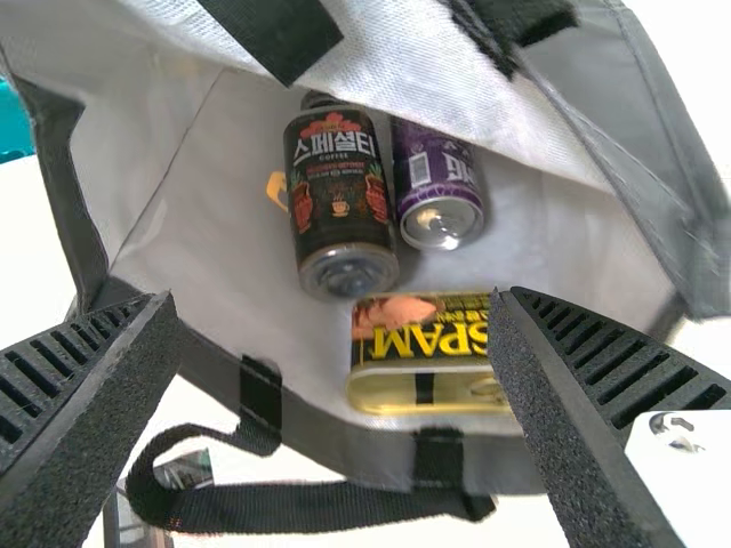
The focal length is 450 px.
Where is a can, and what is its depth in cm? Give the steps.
Position in the image: (440, 211)
Endpoints: (395, 186), (478, 181)
Apparent size = √((478 - 395)² + (186 - 181)²) = 83 px
Physical size ≈ 5.3 cm
Depth = focal length × physical size / apparent size = 450 × 5.3 / 83 = 28.7 cm
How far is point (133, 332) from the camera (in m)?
0.09
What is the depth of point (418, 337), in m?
0.23
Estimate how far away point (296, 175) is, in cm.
28.4
